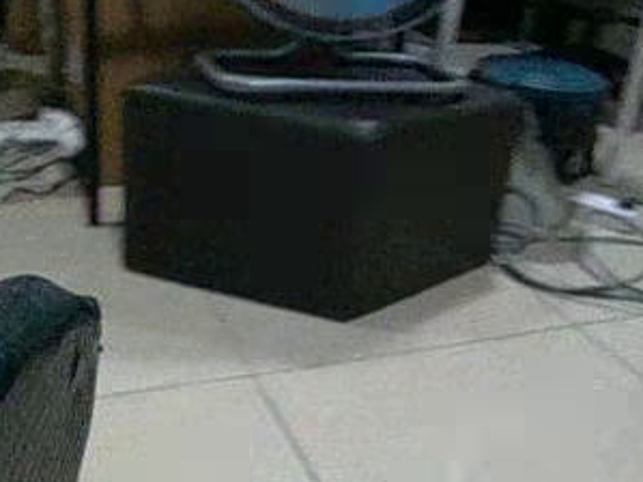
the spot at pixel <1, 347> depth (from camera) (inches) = 2.9
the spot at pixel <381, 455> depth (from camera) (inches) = 40.2
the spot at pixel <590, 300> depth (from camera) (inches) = 54.6
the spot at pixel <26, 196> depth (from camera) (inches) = 60.6
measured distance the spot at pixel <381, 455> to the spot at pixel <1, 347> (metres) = 0.982
